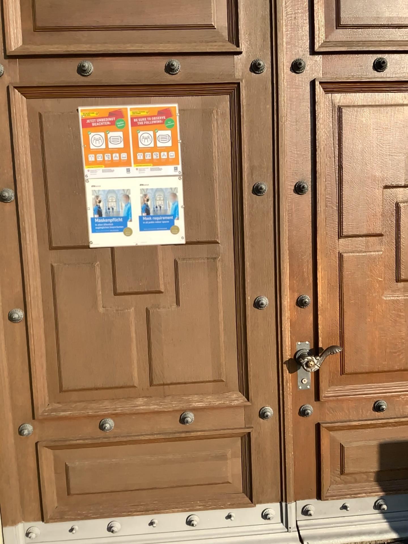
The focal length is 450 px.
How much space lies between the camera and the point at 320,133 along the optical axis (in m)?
2.03

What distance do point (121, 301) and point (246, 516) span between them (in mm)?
1194

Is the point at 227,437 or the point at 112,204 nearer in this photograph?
the point at 112,204

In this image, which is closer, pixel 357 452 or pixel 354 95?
pixel 354 95

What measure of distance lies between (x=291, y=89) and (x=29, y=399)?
5.92 ft

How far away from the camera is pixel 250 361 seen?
2109 millimetres

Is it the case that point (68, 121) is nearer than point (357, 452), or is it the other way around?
point (68, 121)

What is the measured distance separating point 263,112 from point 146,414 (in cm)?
146

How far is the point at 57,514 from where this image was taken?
6.98ft

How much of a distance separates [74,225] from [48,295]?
1.09ft

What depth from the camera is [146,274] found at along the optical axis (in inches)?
80.6

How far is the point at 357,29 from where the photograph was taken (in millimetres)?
2008

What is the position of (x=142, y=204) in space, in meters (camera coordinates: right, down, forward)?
(-0.27, -0.27, 2.01)

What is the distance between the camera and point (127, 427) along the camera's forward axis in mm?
2105

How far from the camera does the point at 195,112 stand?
1984mm

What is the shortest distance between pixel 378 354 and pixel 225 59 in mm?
1514

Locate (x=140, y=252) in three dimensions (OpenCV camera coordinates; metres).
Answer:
(-0.28, -0.06, 2.04)

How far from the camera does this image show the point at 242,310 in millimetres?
2088

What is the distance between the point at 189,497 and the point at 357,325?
1.14 meters

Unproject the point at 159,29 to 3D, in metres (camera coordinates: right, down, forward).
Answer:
(-0.19, -1.01, 1.95)

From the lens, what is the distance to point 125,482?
2.14 meters
